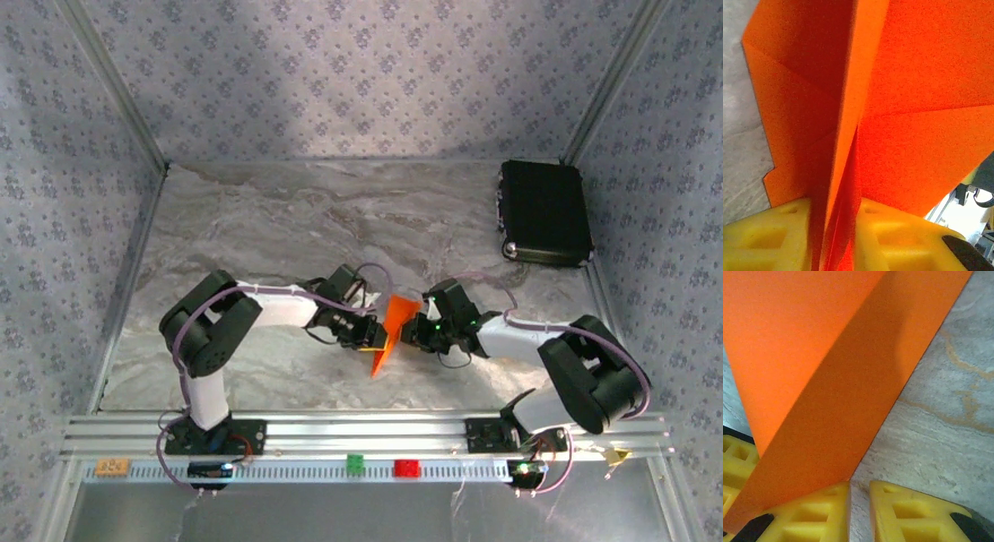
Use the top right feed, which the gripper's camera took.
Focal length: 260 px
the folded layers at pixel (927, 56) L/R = right
